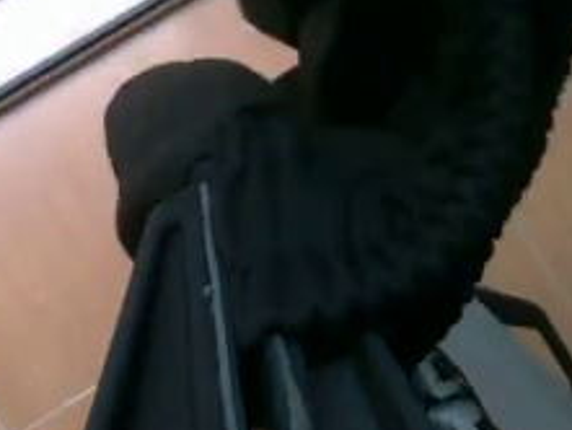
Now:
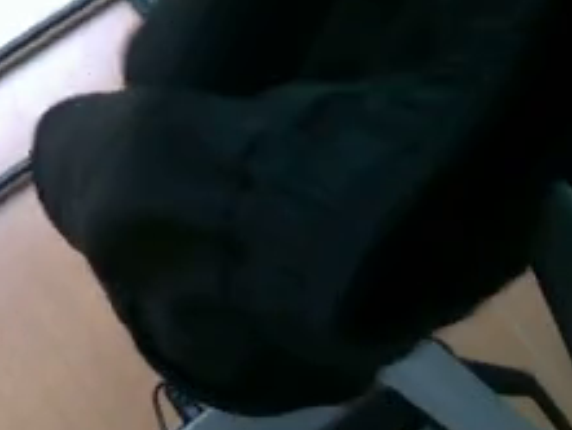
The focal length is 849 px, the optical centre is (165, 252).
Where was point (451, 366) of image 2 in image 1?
hidden
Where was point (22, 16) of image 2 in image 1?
out of view
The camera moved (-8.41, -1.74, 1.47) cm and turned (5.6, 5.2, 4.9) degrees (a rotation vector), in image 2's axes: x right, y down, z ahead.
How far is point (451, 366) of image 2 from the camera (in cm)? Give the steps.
In image 1: hidden, so can't triangulate
Depth by eye ≈ 104.2 cm
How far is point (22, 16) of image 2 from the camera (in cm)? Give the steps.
In image 1: out of view, so can't triangulate
Depth by eye ≈ 132.3 cm
